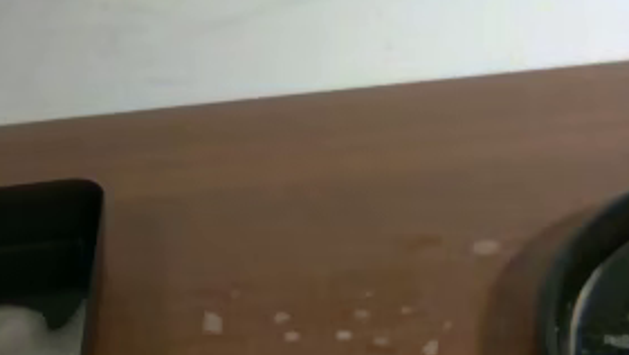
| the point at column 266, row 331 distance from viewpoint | 14.3 inches. |
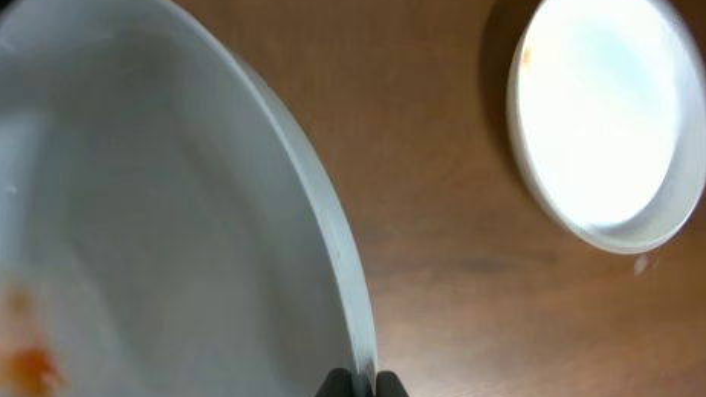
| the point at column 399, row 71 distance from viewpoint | 11.5 inches. |
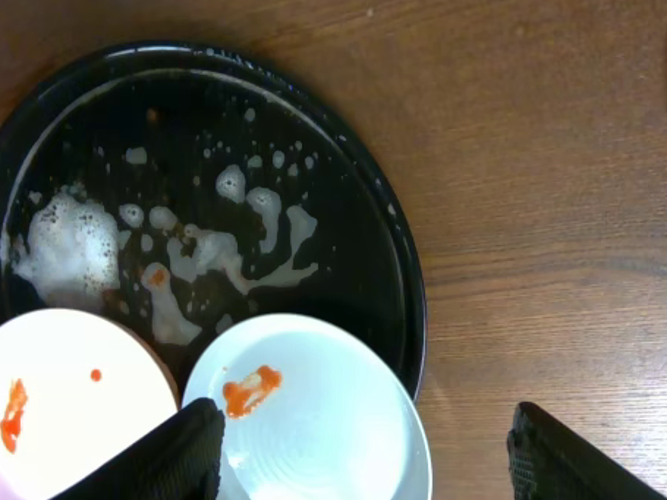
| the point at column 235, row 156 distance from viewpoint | 12.9 inches. |
